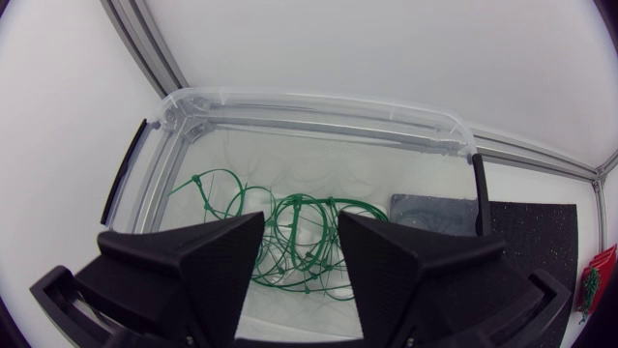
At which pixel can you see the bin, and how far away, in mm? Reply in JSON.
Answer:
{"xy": [319, 101], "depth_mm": 318}

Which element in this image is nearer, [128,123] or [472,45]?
[472,45]

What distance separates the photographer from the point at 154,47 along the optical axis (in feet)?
0.714

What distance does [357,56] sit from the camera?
0.251m

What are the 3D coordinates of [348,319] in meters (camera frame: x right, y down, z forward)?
(0.053, 0.192, 0.239)

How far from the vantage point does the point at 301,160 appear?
345 mm

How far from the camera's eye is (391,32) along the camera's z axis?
0.679 feet

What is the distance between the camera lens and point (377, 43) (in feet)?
0.745

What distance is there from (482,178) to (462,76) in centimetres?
19.8

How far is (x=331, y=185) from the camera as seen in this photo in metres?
0.325

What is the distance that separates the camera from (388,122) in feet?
1.069

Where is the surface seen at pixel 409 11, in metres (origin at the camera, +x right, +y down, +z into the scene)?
(0.115, -0.177, 0.174)

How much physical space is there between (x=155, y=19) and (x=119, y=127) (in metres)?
0.168

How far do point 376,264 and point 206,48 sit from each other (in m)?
0.343

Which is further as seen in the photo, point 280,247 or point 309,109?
point 309,109

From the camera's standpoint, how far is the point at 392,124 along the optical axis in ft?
1.063

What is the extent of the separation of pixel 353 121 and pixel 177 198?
318 millimetres

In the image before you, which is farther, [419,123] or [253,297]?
[419,123]
